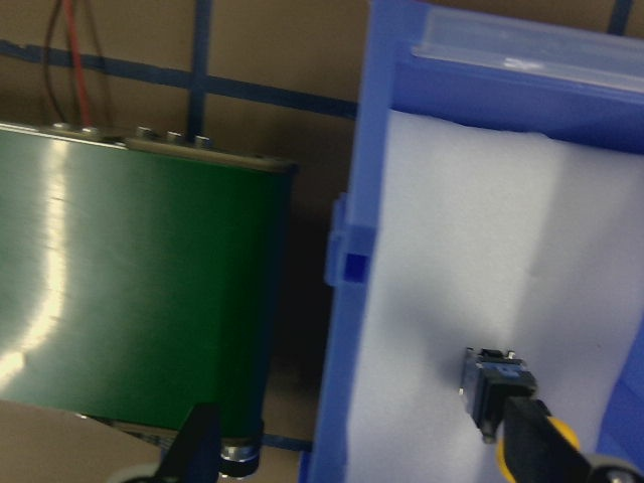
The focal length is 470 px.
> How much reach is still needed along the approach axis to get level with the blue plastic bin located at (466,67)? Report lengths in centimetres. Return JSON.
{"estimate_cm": 6.8}
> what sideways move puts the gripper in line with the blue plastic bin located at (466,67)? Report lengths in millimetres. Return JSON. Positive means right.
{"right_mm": 53}
